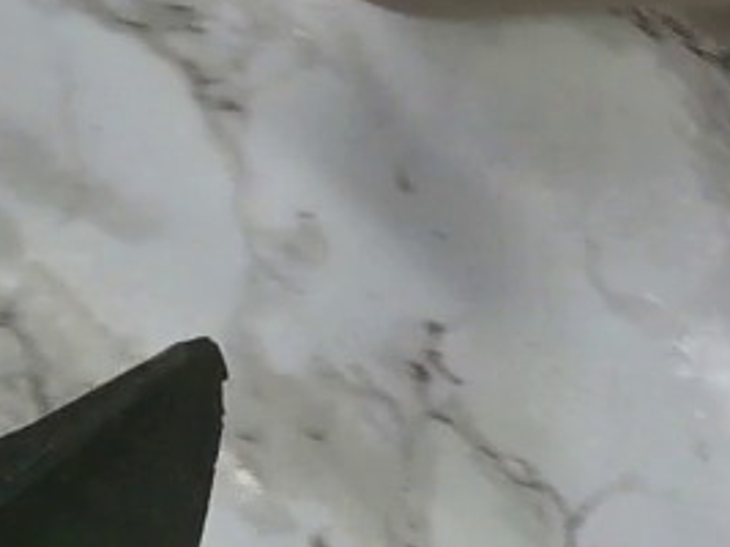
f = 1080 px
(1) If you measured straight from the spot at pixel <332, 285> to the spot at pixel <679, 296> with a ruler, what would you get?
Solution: About 0.077 m.
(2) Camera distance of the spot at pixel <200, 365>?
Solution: About 0.149 m.
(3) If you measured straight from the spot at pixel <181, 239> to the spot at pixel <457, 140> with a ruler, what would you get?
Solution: About 0.064 m.
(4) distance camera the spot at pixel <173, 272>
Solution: About 0.244 m.
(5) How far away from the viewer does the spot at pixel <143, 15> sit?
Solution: About 0.242 m.
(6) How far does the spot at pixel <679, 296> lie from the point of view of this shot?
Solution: About 0.234 m.
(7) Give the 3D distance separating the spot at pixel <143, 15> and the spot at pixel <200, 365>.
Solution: About 0.118 m.
